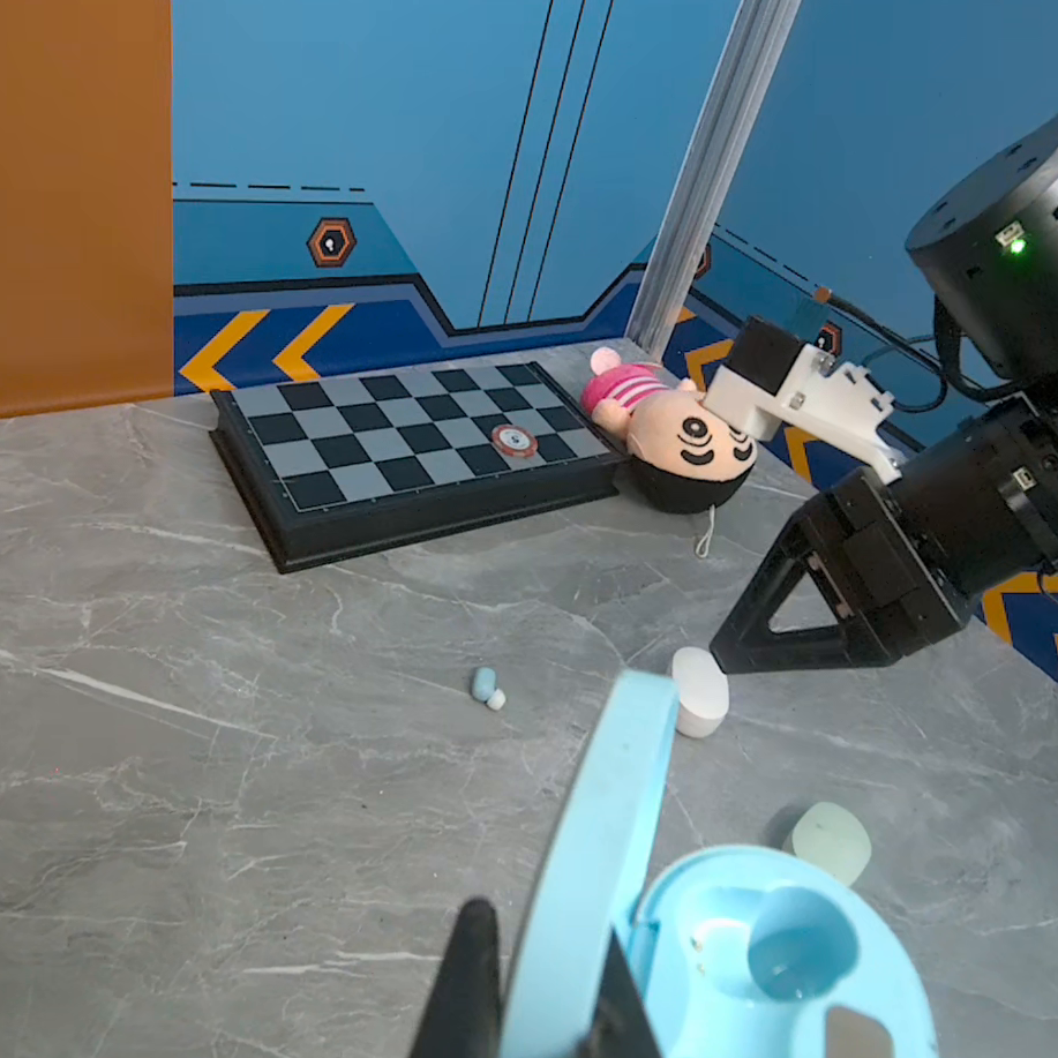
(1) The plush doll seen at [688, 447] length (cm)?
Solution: Probably 18.0 centimeters.
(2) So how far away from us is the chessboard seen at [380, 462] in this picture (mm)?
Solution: Approximately 587 millimeters.
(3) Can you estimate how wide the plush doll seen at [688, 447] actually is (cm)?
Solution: Roughly 8.4 centimeters.
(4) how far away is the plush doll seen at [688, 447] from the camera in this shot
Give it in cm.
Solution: Somewhere near 65.8 centimeters.
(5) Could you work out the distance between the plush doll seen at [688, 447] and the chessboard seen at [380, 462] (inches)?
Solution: It's about 10.2 inches.
